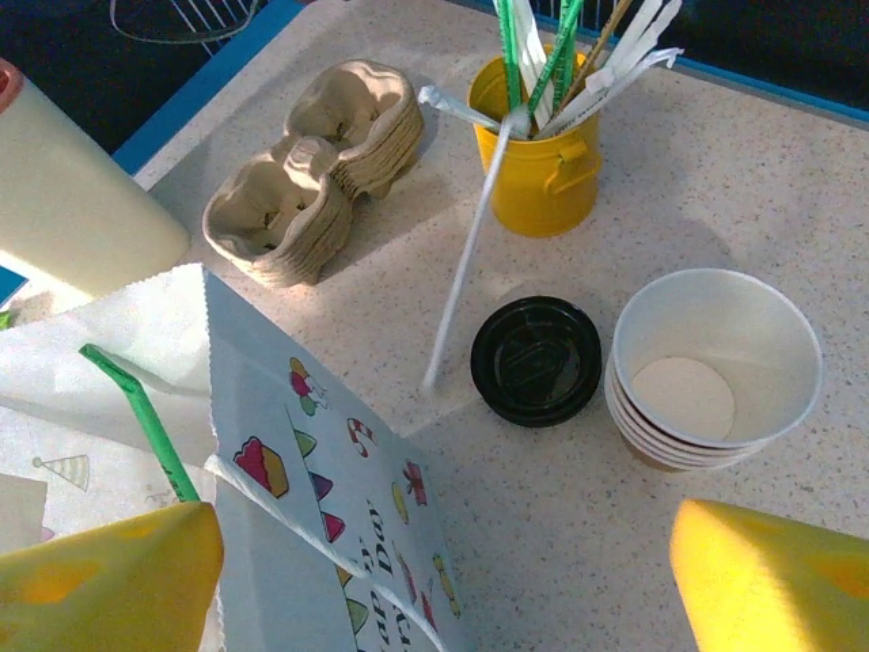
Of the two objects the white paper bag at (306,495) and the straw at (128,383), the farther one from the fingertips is the straw.
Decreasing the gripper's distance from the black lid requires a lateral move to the right.
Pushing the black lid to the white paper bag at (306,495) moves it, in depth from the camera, closer
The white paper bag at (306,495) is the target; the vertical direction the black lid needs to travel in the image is down.
